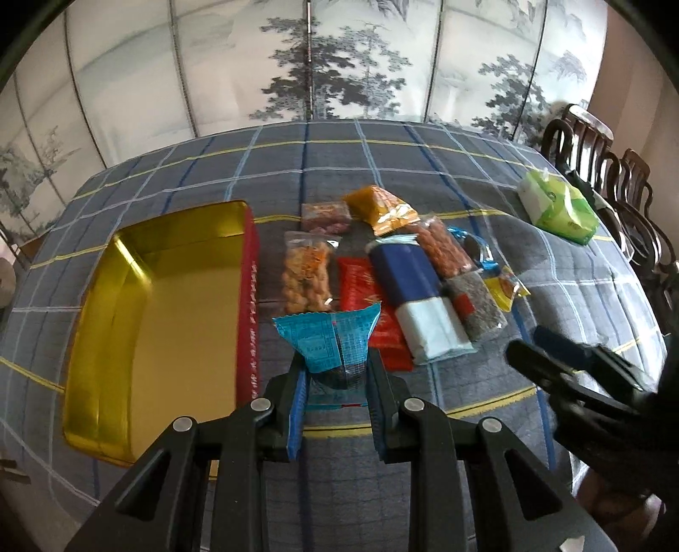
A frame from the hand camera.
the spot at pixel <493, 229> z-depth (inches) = 11.0
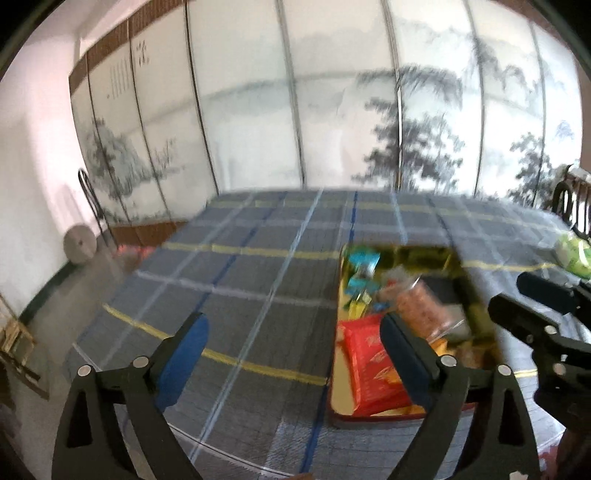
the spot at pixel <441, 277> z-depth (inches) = 10.9
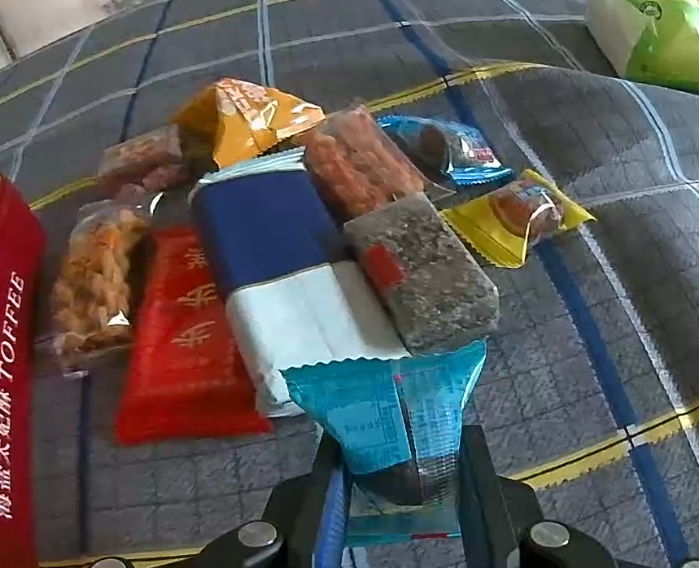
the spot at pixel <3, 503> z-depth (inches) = 5.8
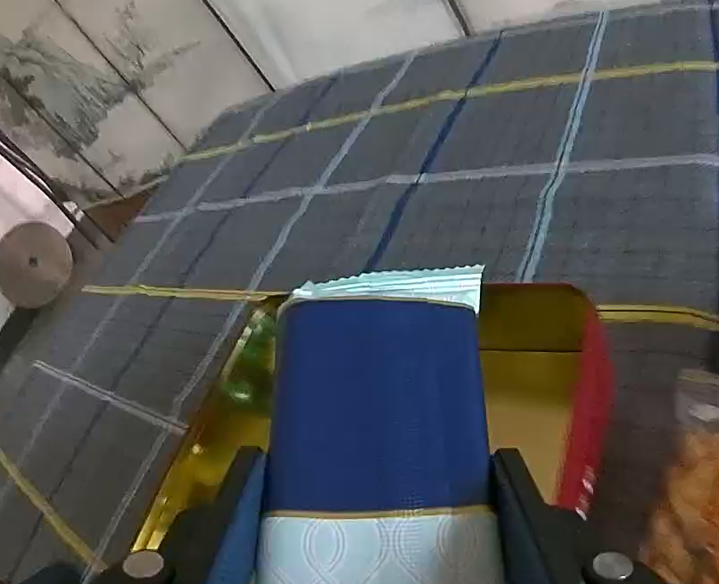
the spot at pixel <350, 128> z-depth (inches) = 19.5
